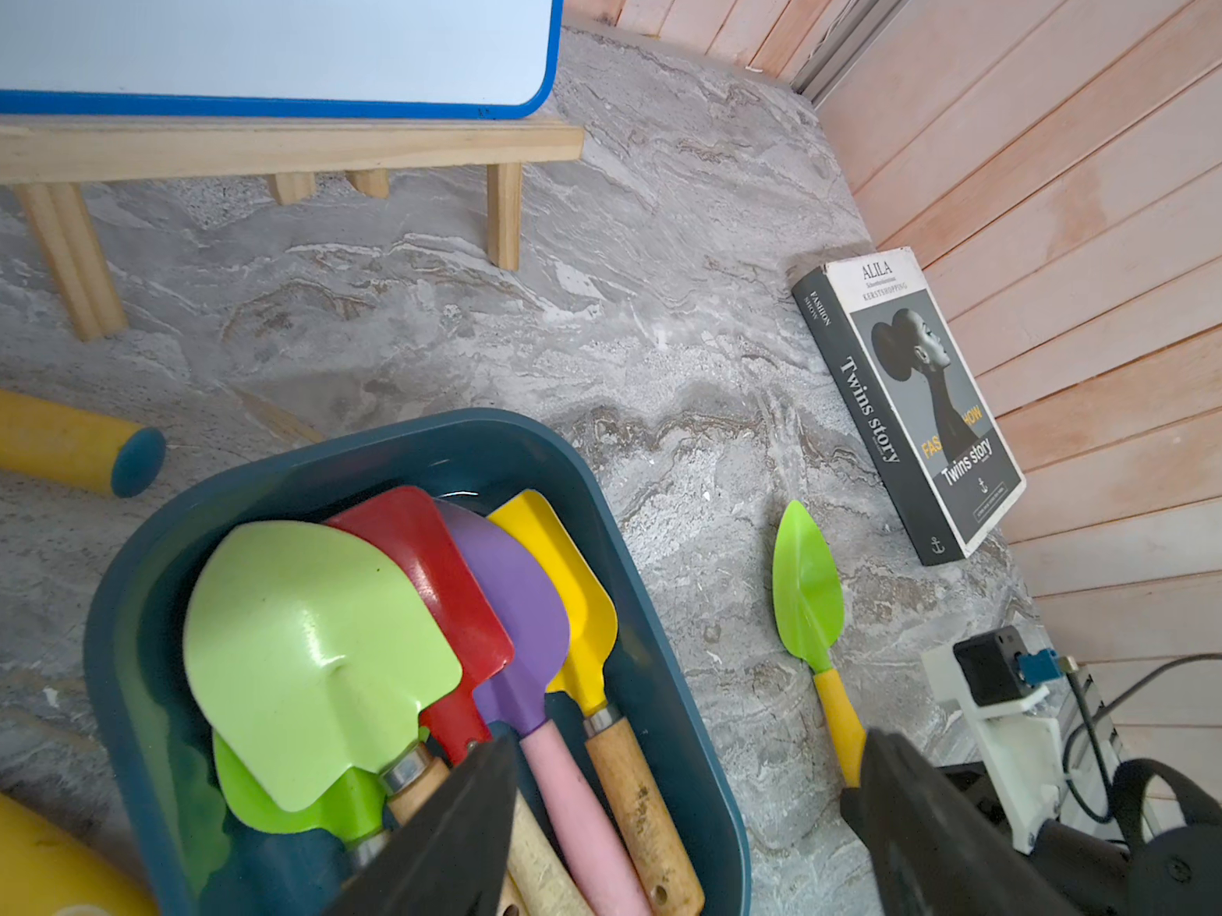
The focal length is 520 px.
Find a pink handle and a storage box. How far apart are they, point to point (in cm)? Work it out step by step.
Pink handle: at (596, 855), depth ≈ 22.5 cm
Storage box: at (949, 472), depth ≈ 47.0 cm
Difference across the image ≈ 31.1 cm
Depth difference = 47.0 − 22.5 = 24.5 cm
Straight-line distance = √(difference across the image² + depth difference²) = √(31.1² + 24.5²) = 39.6 cm
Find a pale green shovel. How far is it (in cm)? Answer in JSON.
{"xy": [804, 573], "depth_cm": 37.5}
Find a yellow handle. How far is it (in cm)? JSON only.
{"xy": [845, 729], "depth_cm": 33.9}
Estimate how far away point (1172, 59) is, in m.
0.45
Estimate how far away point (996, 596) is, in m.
0.53
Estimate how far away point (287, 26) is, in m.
0.18
